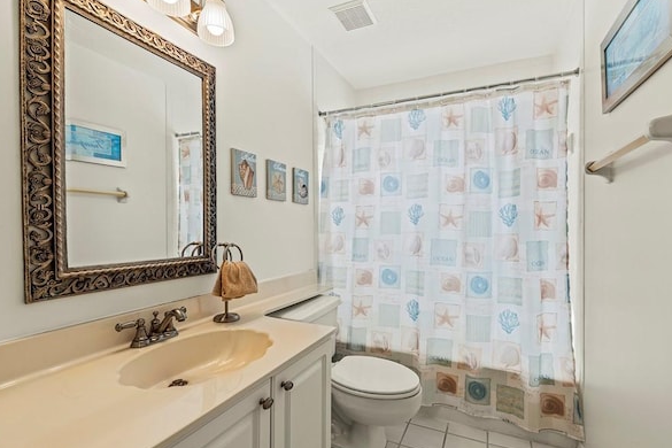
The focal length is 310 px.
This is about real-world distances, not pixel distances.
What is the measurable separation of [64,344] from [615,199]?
1993 mm

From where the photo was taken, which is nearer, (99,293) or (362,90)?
(99,293)

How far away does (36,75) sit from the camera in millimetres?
859

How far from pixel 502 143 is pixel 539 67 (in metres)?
1.06

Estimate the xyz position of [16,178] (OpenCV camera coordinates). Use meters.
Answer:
(-0.84, -0.12, 0.82)

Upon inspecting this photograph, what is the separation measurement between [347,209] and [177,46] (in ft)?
4.29

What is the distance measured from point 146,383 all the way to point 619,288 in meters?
1.76

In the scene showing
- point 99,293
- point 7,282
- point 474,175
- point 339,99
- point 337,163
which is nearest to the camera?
point 7,282

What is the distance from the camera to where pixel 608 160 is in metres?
1.13

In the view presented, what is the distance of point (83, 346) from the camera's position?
0.93 metres

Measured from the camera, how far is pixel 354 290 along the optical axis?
6.97ft

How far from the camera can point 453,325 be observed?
6.18ft

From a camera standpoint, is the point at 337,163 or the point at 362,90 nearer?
the point at 337,163

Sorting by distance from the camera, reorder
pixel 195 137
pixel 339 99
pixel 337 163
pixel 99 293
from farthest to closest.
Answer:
pixel 339 99, pixel 337 163, pixel 195 137, pixel 99 293

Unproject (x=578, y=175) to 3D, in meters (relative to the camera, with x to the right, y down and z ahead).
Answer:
(1.30, -0.26, 1.67)

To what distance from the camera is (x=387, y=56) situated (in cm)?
233

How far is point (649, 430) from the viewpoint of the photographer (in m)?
1.00

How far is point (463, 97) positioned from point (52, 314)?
213cm

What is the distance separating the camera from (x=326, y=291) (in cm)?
201

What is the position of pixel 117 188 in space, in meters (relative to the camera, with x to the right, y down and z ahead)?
(-0.76, -0.12, 1.08)

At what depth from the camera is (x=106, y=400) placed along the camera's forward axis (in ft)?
2.38

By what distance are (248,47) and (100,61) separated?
2.62 feet

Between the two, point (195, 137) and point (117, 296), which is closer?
point (117, 296)
